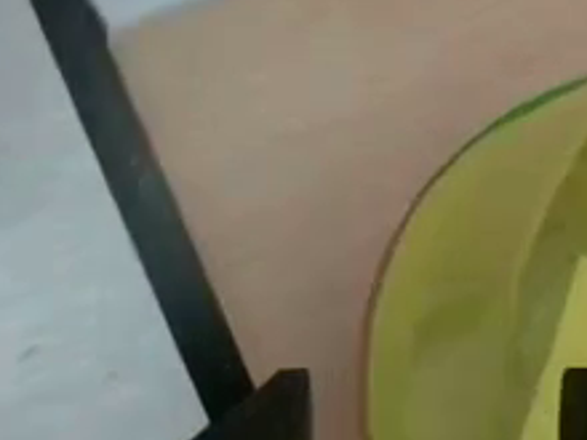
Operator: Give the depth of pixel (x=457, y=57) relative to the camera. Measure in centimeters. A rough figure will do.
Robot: 22
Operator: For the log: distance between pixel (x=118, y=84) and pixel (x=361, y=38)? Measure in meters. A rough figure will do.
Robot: 0.07
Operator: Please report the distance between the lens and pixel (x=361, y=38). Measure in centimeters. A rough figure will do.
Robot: 22
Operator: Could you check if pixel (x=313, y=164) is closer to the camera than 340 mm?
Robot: yes
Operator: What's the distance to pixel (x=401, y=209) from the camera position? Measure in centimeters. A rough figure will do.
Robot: 21
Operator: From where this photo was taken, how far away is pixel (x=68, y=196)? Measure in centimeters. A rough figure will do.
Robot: 36
